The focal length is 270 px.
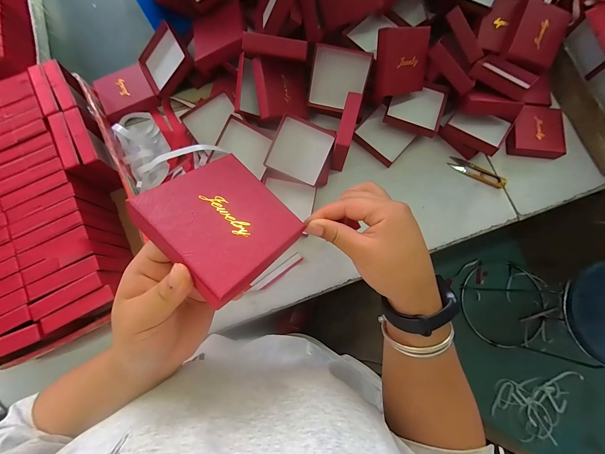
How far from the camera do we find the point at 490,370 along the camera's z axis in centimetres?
117.2

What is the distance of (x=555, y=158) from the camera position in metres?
0.487

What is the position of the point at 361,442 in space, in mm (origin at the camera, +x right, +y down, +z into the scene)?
(44, 161, 204)

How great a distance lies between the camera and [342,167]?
485mm

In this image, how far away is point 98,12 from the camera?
0.584 meters

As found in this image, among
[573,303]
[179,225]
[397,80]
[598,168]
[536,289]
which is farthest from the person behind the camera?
[536,289]

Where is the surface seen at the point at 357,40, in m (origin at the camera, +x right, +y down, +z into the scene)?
(0.094, -0.319, 0.465)

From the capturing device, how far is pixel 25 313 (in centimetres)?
33.9

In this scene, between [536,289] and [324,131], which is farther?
[536,289]

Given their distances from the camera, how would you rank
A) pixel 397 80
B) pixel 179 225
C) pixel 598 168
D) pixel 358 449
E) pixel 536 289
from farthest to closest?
pixel 536 289 > pixel 598 168 > pixel 397 80 > pixel 358 449 > pixel 179 225

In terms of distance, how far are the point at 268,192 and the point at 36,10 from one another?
711mm

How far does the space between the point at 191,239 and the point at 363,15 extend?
1.446 ft

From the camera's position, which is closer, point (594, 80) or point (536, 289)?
point (594, 80)

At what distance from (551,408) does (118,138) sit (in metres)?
1.789

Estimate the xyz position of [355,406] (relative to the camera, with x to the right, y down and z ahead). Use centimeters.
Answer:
(4.5, 15.3, 23.3)

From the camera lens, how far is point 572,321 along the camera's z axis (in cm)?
74.9

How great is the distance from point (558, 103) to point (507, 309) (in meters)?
0.997

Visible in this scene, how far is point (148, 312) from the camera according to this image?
6.81 inches

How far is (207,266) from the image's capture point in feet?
0.551

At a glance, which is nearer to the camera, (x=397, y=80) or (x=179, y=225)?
(x=179, y=225)

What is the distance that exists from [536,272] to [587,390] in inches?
20.11

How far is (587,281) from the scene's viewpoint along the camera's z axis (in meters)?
0.733

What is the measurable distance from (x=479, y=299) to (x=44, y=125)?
1478mm
